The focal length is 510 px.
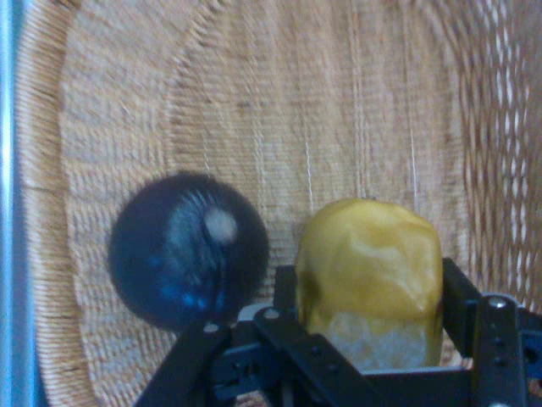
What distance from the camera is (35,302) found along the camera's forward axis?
27.6 centimetres

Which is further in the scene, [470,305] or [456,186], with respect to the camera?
[456,186]

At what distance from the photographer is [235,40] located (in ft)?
0.963

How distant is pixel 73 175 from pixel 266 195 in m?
0.109

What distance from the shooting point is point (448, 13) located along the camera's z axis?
263mm

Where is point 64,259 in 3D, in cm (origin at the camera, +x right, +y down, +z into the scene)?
(-11.4, 3.1, 28.5)

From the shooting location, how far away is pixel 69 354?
0.282m

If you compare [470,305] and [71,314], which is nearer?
[470,305]

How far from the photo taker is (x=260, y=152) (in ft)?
0.961

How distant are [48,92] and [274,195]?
0.137m

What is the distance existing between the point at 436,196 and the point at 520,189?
1.53 inches

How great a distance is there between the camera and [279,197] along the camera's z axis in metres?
0.291

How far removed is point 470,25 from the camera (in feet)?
0.852

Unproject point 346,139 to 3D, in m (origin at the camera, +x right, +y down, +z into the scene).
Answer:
(0.041, -0.035, 0.279)

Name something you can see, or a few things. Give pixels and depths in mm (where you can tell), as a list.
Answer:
- basket floor [339, 102]: 279 mm
- yellow fruit [368, 271]

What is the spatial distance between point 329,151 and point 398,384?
0.185 meters

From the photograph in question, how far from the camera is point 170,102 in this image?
0.305 m

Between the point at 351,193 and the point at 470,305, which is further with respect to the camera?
the point at 351,193
